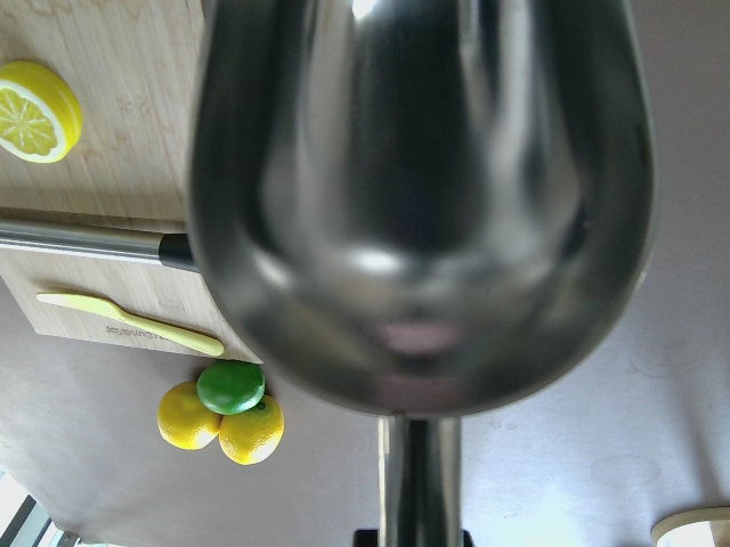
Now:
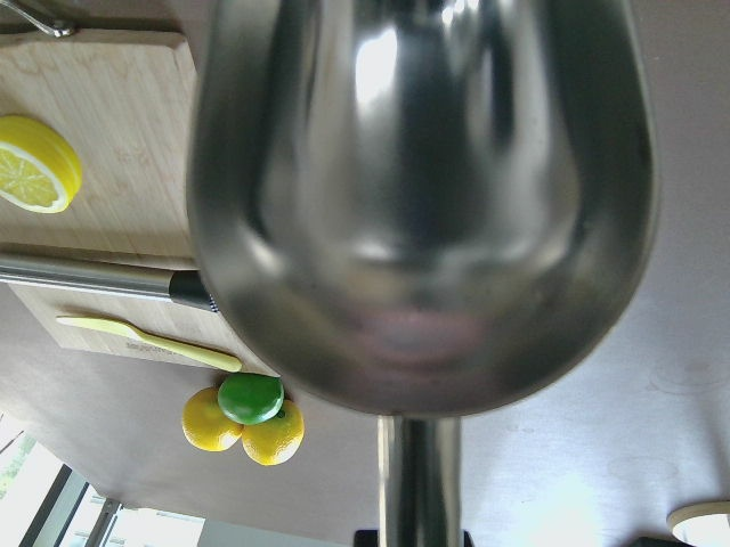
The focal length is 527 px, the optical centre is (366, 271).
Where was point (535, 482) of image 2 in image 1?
[518, 492]
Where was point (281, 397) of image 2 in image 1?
[262, 386]
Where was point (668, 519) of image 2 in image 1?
[652, 532]
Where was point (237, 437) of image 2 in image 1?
[214, 434]
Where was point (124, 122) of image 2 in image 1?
[130, 67]
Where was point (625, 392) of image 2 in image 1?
[606, 377]
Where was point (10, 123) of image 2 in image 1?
[18, 66]
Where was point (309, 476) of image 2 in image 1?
[285, 494]
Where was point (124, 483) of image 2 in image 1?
[85, 511]
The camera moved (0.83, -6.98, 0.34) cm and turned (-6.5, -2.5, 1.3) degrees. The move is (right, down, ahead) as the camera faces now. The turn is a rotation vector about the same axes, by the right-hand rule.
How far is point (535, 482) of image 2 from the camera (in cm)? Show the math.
Match in image 1: (518, 492)
Lens distortion: small
With the camera's turn undone = (518, 492) rotated by (6.5, 2.5, -1.3) degrees = (541, 423)
Shift in y = 423 - 482 = -59 px
Pixels from centre = 423 - 271 = 152 px
Depth = (focal length * move down - pixels from centre * move ahead) / shift = (527 * (-6.98) - 152 * 0.34) / (-59) = (-3678.46 - 51.68) / (-59) = -3730.14 / (-59) = 63.2 cm
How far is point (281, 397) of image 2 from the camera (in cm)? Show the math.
Match in image 1: (262, 386)
Lens distortion: small
With the camera's turn undone = (262, 386) rotated by (6.5, 2.5, -1.3) degrees = (289, 326)
Shift in y = 326 - 397 = -71 px
Pixels from centre = 326 - 271 = 55 px
Depth = (focal length * move down - pixels from centre * move ahead) / shift = (527 * (-6.98) - 55 * 0.34) / (-71) = (-3678.46 - 18.7) / (-71) = -3697.16 / (-71) = 52.1 cm
